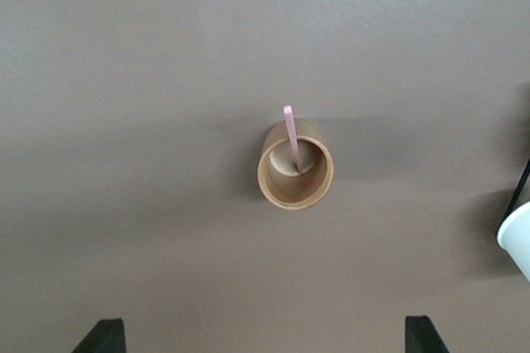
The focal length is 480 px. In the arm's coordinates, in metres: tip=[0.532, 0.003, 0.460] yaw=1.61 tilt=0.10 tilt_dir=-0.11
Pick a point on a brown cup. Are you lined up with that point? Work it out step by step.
Brown cup: at (291, 190)
Going straight down, the gripper lands at: (289, 137)
Offset right in the picture ~ 0.000 m
Offset up in the picture ~ -0.073 m
Picture right, in the arm's axes = (cos(yaw), sin(yaw)) = (cos(1.61), sin(1.61)) = (-0.039, 0.999)
Picture up, in the arm's axes = (-sin(yaw), cos(yaw)) = (-0.999, -0.039)
Move = offset right * picture right + offset up * picture up = 0.000 * (-0.039, 0.999) + (-0.073) * (-0.999, -0.039) = (0.073, 0.003) m
Target = tip + move = (0.532, 0.003) + (0.073, 0.003) = (0.605, 0.006) m
Length of the move = sqrt(0.073**2 + 0.003**2) = 0.073 m
Lined up (within 0.02 m)? 0.073 >= 0.02, so no
